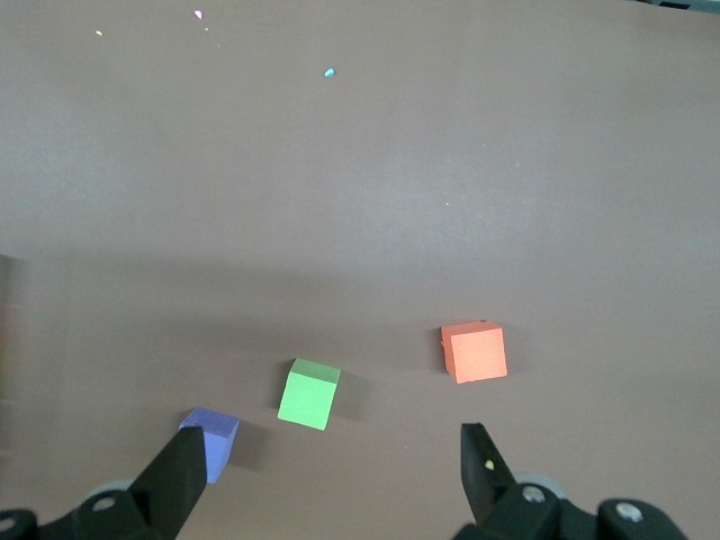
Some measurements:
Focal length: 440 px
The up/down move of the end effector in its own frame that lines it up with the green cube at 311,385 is 115 mm down.
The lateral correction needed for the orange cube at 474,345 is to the right.
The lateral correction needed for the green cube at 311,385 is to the left.
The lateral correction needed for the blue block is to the left.
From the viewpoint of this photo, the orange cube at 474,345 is 510 mm away.
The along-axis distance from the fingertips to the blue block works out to 361 mm.
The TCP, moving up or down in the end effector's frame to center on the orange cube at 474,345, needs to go 67 mm down.
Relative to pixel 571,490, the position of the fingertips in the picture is higher.
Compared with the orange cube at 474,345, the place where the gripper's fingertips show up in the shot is lower.
